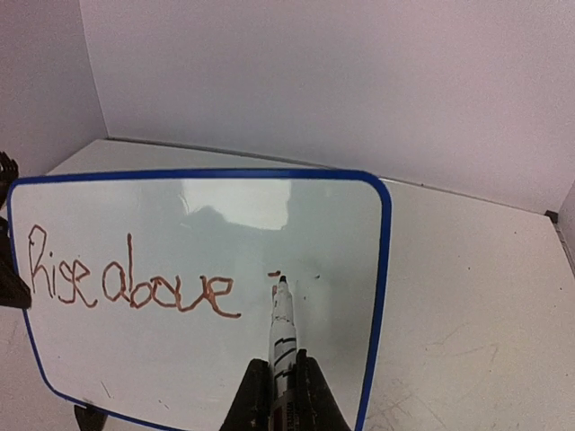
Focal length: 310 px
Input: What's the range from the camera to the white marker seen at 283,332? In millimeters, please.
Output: 105 millimeters.
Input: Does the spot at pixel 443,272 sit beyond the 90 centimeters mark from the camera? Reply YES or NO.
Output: NO.
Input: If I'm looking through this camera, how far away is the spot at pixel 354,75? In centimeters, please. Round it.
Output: 49 centimeters.
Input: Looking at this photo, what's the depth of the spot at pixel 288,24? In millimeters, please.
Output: 473 millimeters.
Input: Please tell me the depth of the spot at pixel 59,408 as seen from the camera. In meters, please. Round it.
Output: 0.22 meters.
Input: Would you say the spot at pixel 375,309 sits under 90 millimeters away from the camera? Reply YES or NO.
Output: NO.
